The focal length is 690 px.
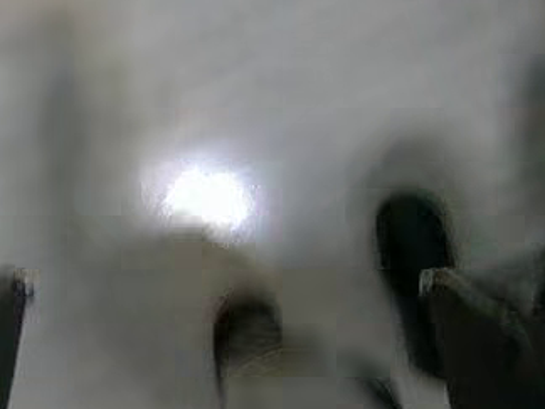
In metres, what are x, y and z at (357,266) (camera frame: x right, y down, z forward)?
(0.075, 0.056, 0.642)

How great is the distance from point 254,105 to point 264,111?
0.036 ft

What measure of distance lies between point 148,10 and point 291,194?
0.686 feet

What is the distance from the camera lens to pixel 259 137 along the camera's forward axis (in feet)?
2.028

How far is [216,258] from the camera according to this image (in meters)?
0.623

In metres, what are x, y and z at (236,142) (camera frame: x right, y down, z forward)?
(-0.034, -0.056, 0.616)

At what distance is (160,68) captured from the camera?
603 millimetres

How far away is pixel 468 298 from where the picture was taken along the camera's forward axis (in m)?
0.105

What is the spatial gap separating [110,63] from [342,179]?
23.3cm

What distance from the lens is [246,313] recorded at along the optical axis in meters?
0.621

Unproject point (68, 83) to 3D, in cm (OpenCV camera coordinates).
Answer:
(-18.3, -10.9, 59.2)

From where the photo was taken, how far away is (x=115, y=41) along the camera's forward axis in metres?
0.596

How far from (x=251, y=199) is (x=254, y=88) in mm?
100

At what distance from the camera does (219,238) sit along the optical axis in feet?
2.039

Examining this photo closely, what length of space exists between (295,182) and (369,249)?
92 millimetres

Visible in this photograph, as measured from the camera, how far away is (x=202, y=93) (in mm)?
608

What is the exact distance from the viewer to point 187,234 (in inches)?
24.36

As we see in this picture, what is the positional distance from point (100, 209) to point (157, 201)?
0.172 feet
